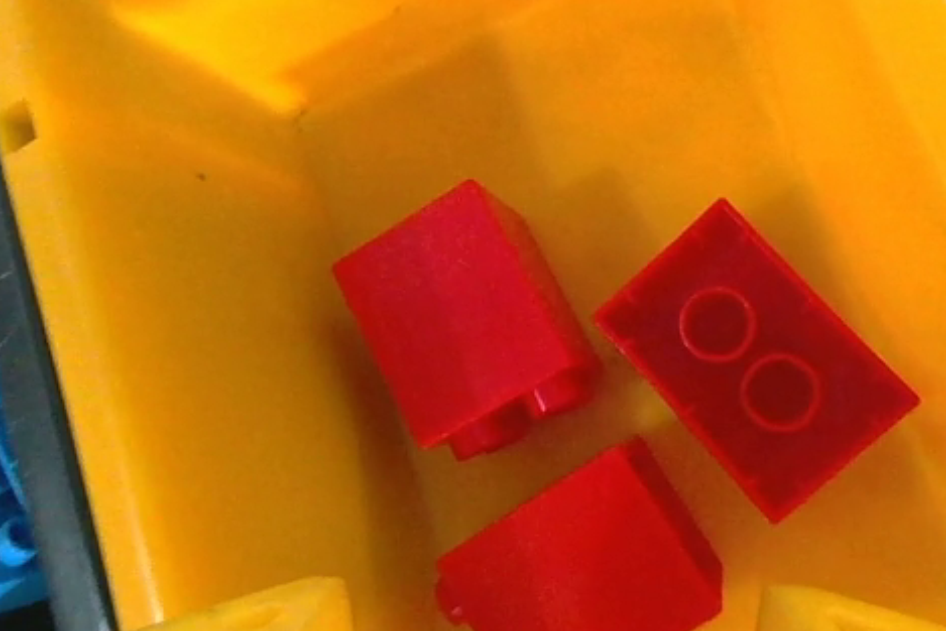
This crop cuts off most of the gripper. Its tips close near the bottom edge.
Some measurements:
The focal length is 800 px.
Input: To point my fingers straight at the yellow bin located at column 170, row 190, up or down in my image?
Output: Up, in the camera frame.
Input: How far forward is the yellow bin located at column 170, row 190, measured from the fingertips along where the gripper points? I need it in cm.
Output: Close to 5.6 cm.
Input: Identify whether the yellow bin located at column 170, row 190 is left or right of the gripper in the image.
Output: For the yellow bin located at column 170, row 190, it's left.
